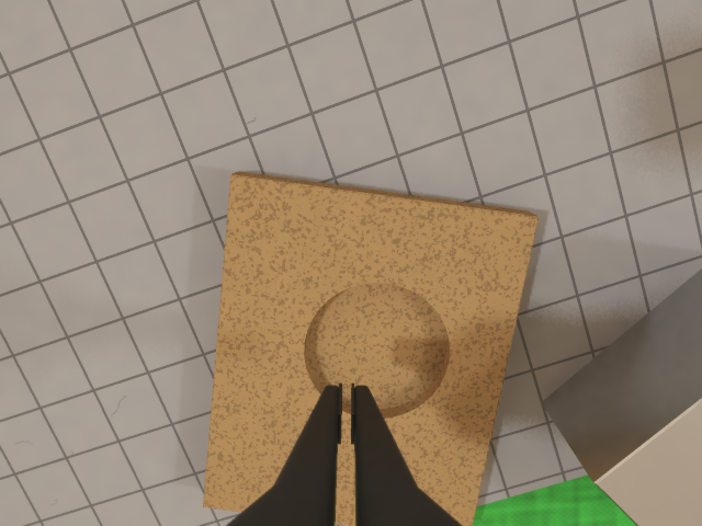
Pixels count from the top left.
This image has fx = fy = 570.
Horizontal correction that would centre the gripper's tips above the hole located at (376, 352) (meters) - 0.01m
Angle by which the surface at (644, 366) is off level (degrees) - 90 degrees
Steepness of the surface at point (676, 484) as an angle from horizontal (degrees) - 0 degrees
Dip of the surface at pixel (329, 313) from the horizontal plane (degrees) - 0 degrees
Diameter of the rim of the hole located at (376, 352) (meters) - 0.05m
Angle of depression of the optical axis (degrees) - 76 degrees
